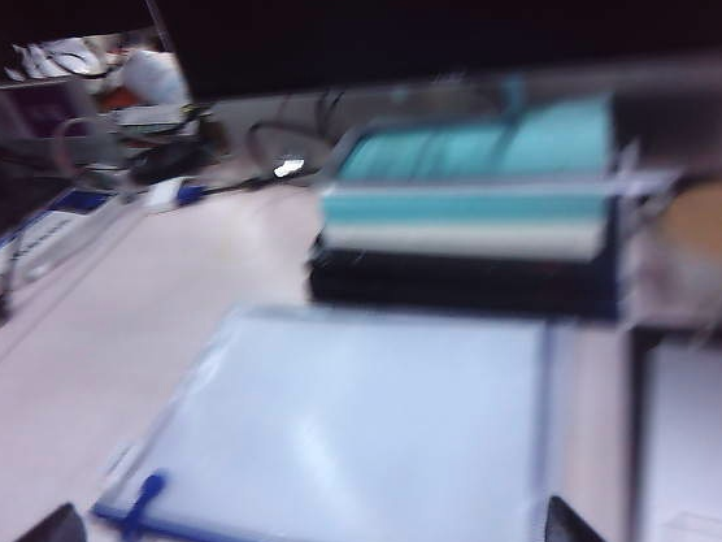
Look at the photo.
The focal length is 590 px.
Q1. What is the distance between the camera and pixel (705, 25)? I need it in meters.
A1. Estimated at 0.419 m.

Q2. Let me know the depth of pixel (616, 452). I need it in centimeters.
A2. Maybe 39.8 cm.

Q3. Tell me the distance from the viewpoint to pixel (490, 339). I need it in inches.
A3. The camera is 19.9 in from pixel (490, 339).

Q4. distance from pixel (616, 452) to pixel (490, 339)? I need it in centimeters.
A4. About 13.9 cm, straight-line.

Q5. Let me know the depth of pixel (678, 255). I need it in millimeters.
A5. Depth: 431 mm.

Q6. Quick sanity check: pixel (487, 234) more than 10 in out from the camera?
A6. Yes.

